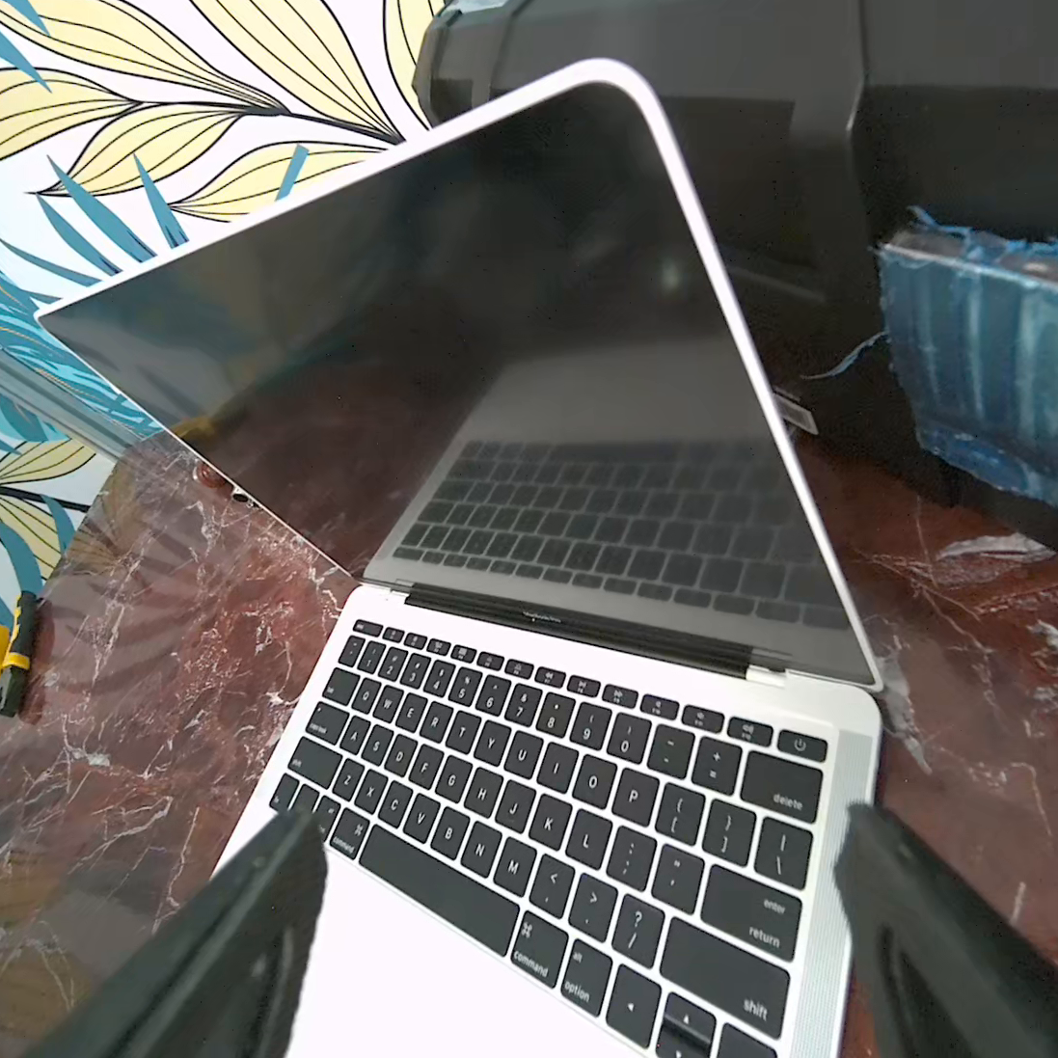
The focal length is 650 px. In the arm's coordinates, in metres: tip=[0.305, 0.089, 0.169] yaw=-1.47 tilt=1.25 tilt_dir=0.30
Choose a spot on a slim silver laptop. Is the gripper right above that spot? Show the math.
Slim silver laptop: at (456, 358)
Going straight down, the gripper lands at: (833, 974)
Error right in the picture ~ -0.032 m
Error up in the picture ~ 0.110 m
Picture right, in the arm's axes = (cos(yaw), sin(yaw)) = (cos(-1.47), sin(-1.47)) = (0.101, -0.995)
Picture up, in the arm's axes = (-sin(yaw), cos(yaw)) = (0.995, 0.101)
Move = error right * picture right + error up * picture up = -0.032 * (0.101, -0.995) + 0.110 * (0.995, 0.101) = (0.106, 0.043) m
Target = tip + move = (0.305, 0.089) + (0.106, 0.043) = (0.411, 0.132) m
Distance to move = sqrt(0.106**2 + 0.043**2) = 0.114 m
Lined up (within 0.02 m)? 0.114 >= 0.02, so no
